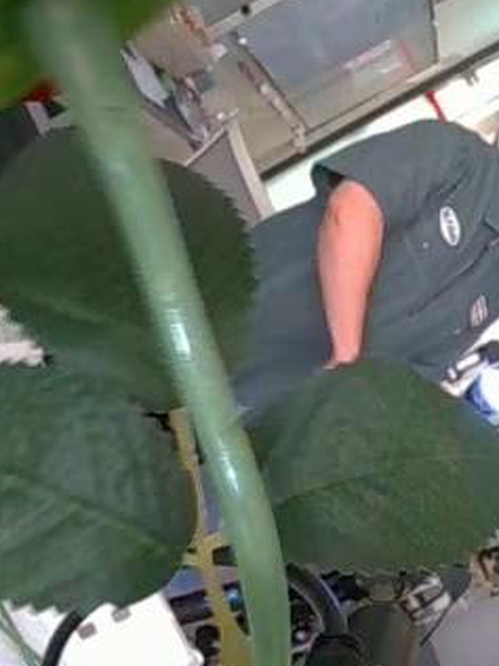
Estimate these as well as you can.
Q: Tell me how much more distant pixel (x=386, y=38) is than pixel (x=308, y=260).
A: 10.5 ft.
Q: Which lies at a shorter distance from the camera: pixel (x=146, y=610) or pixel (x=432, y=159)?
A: Pixel (x=146, y=610).
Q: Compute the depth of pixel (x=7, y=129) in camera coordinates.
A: 11.3 ft.
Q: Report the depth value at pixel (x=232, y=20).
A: 12.0 ft.
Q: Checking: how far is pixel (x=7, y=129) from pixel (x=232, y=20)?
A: 3.5 ft.
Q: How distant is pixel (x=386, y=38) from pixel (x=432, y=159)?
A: 11.4 ft.
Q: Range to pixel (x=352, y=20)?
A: 13.6 ft.
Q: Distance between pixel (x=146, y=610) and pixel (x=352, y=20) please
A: 12.7 ft.
